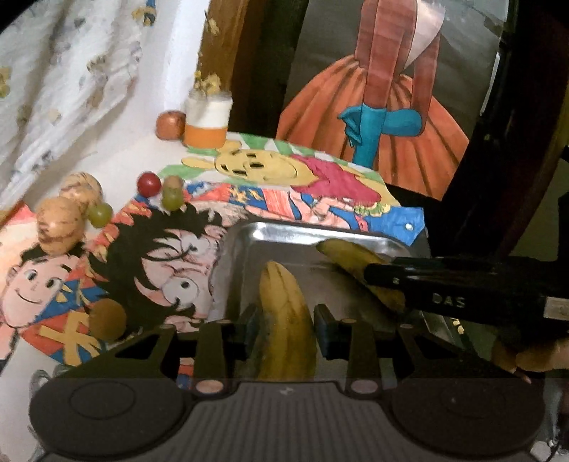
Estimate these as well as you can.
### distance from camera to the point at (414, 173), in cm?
77.0

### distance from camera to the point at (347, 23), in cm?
51.5

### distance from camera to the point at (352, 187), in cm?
43.1

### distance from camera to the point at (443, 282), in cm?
13.3

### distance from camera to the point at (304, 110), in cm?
68.7

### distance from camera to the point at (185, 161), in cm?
39.1

